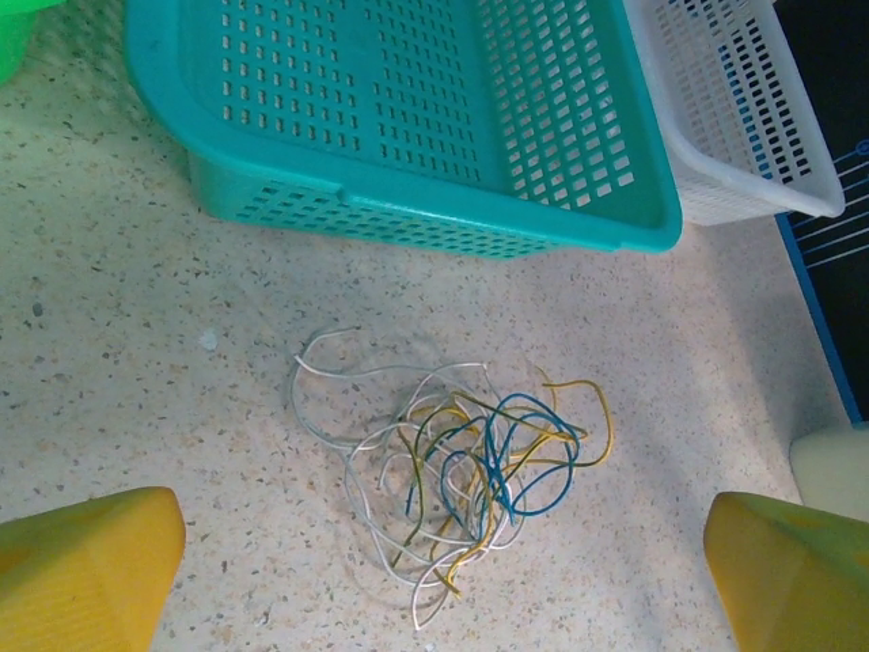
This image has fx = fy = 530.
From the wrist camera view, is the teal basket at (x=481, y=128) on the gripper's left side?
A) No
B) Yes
A
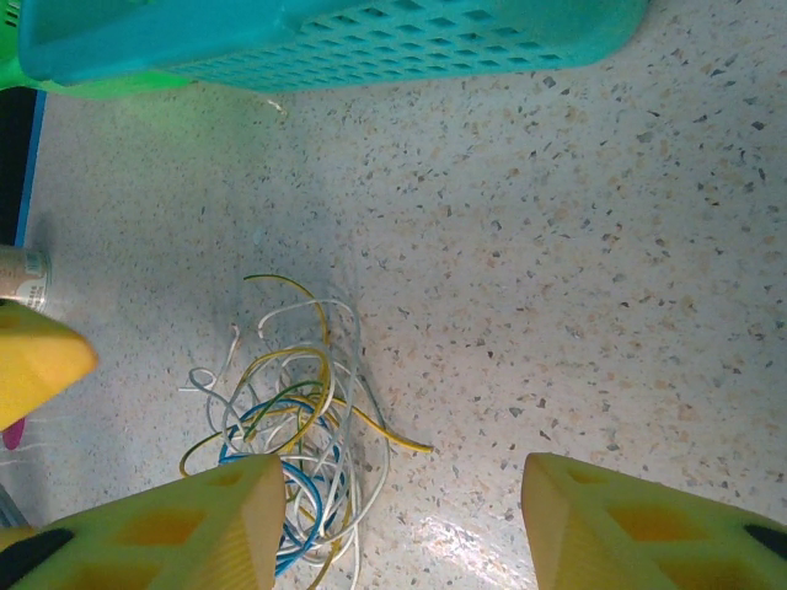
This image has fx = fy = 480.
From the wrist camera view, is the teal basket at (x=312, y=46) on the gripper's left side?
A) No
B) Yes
B
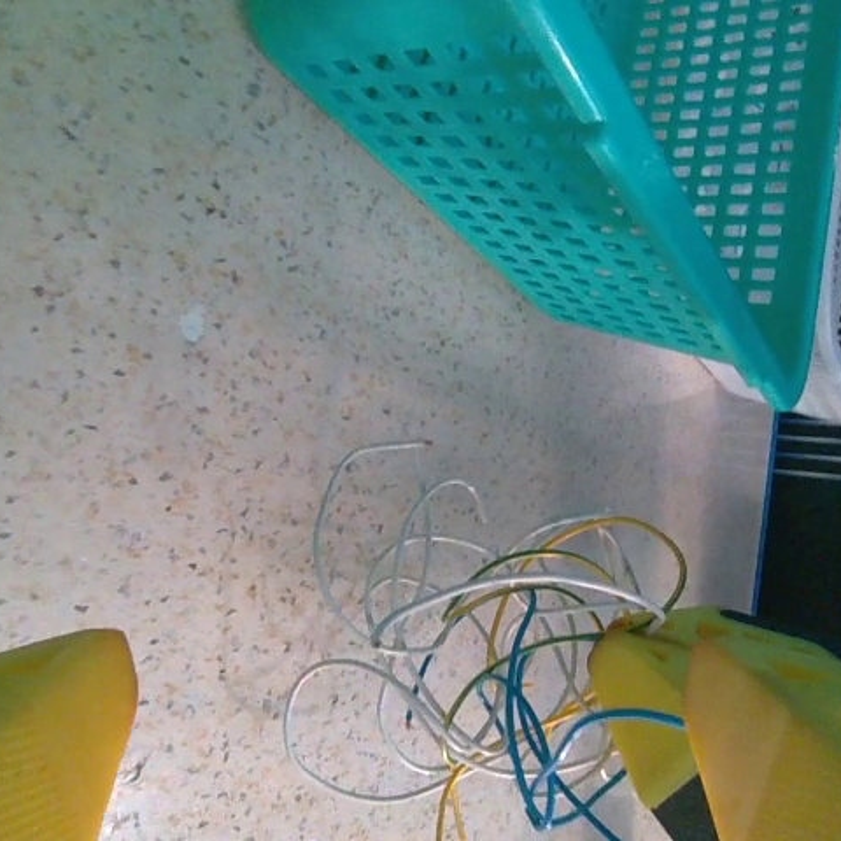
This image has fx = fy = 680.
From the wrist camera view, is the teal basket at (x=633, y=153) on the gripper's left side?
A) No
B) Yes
A
